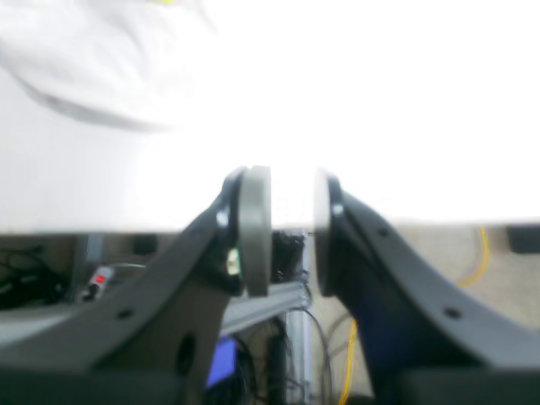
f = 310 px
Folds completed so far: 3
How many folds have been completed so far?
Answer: 3 folds
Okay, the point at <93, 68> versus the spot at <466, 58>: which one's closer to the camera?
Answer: The spot at <466, 58>
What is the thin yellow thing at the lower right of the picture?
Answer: a yellow cable
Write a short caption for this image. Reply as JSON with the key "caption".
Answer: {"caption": "A gripper held over a bright white surface, with cables and other items below its edge"}
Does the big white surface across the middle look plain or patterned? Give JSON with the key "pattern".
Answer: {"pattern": "plain"}
